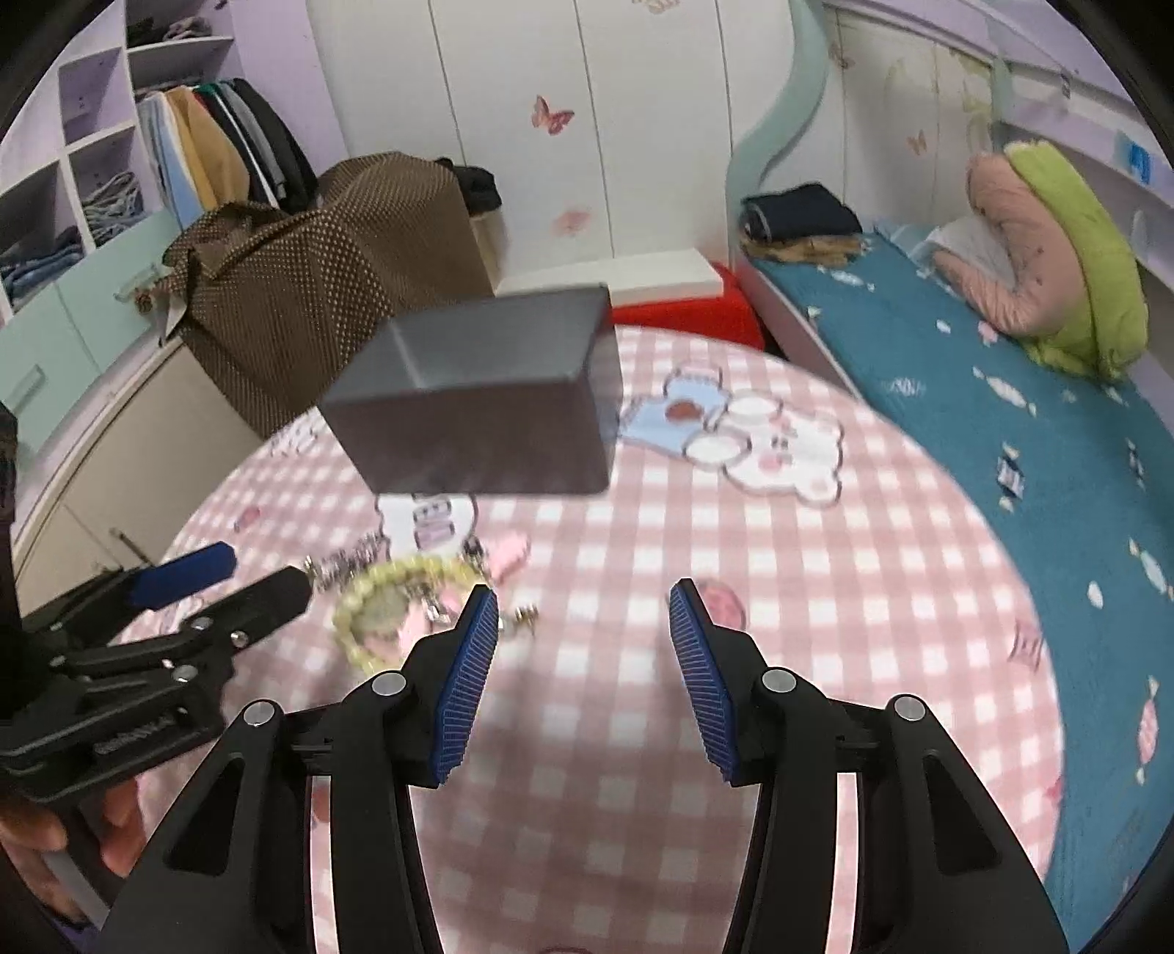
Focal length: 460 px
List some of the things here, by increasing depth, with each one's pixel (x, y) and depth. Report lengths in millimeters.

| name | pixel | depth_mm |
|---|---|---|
| dark gray box | [518, 394] | 179 |
| yellow beaded bracelet | [370, 611] | 185 |
| brown polka dot cloth | [279, 303] | 626 |
| dark folded clothing | [807, 210] | 947 |
| dark folded clothing | [480, 194] | 1018 |
| red box | [730, 317] | 1097 |

